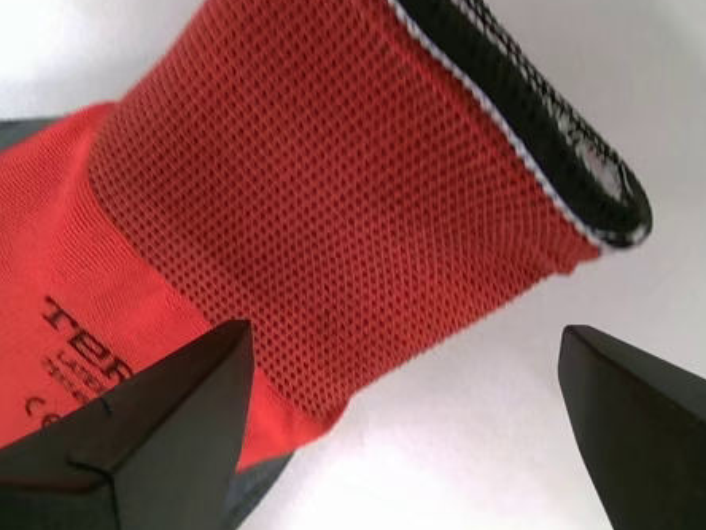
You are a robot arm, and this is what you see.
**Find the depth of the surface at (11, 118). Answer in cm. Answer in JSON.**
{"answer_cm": 14.1}

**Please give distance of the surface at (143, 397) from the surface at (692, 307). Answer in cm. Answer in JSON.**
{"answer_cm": 11.3}

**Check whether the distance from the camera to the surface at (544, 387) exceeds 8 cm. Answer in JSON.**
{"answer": true}

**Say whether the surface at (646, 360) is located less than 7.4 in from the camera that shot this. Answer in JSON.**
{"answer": true}

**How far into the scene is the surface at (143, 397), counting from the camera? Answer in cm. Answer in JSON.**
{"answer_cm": 7.4}

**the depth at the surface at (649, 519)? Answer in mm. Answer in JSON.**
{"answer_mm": 80}

